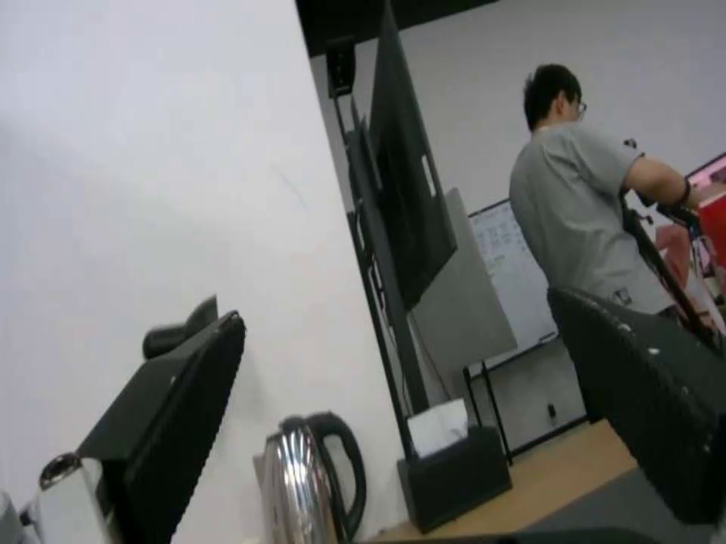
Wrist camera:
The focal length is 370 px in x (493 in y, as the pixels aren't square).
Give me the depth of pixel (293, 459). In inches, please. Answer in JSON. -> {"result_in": 26.4}
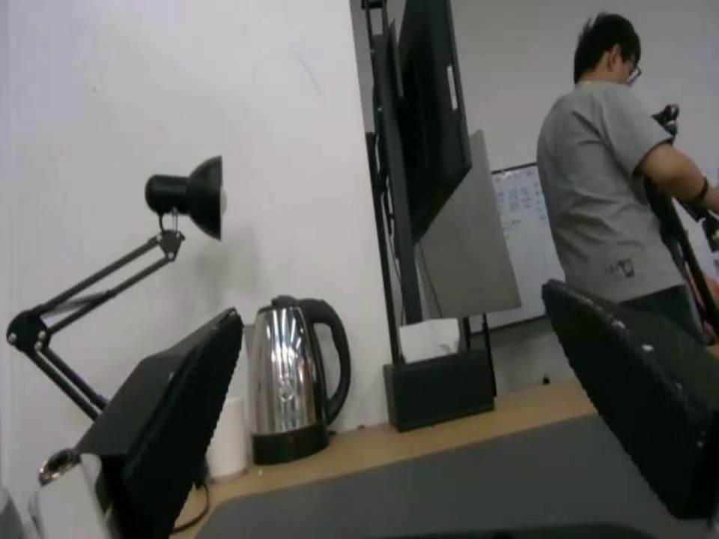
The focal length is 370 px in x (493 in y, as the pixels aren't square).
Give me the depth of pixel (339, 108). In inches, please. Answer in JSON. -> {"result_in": 34.6}
